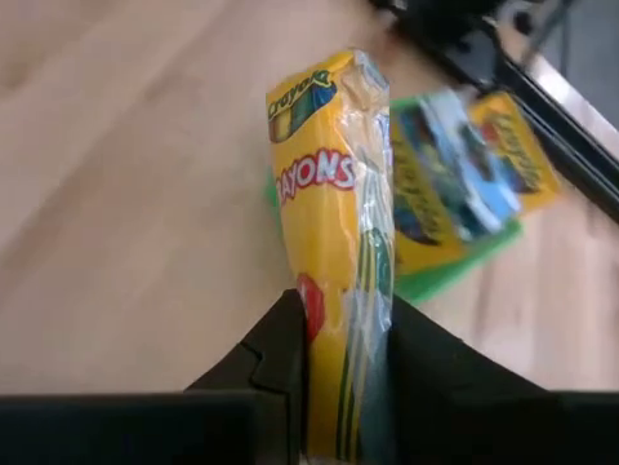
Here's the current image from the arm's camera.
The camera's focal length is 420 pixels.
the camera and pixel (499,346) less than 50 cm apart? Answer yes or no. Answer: Yes.
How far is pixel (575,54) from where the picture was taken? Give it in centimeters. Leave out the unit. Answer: 277.3
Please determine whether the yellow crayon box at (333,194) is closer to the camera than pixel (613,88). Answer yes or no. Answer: Yes.
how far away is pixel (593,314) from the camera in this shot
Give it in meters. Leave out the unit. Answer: 0.406
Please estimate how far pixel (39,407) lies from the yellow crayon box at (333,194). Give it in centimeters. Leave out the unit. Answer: 6.3
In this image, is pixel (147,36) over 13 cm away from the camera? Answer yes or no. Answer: Yes.
